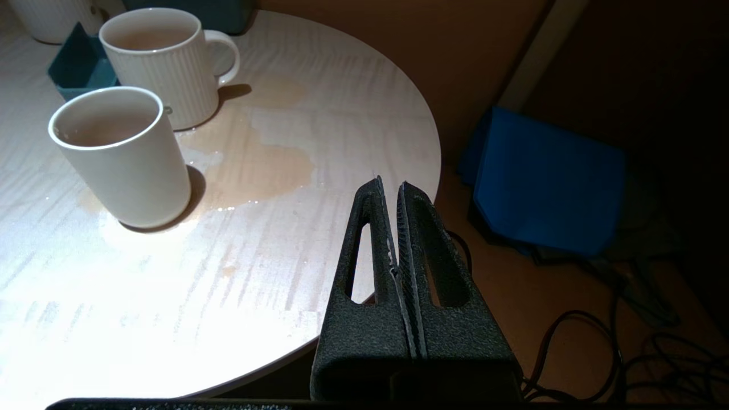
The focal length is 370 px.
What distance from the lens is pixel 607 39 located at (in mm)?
595

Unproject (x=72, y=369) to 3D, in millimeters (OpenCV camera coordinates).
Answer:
(-199, 110, 245)

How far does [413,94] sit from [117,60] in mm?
327

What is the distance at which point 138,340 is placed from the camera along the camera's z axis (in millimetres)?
260

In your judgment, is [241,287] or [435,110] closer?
[241,287]

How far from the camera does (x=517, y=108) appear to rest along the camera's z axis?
746mm

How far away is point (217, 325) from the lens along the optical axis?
27.2 cm

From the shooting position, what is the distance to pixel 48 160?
0.36m

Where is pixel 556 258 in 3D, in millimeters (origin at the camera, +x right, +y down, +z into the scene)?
(331, 90, 633)

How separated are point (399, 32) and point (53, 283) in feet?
1.99

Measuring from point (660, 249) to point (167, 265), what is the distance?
75.3 centimetres

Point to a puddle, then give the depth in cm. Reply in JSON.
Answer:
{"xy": [256, 162], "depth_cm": 38.3}

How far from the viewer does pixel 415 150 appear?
40.8cm

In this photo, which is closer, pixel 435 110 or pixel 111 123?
pixel 111 123

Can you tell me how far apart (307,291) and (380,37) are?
0.53 metres

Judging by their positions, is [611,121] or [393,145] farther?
[611,121]

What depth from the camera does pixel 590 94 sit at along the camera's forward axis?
67.6 centimetres

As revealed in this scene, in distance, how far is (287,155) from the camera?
1.288 ft
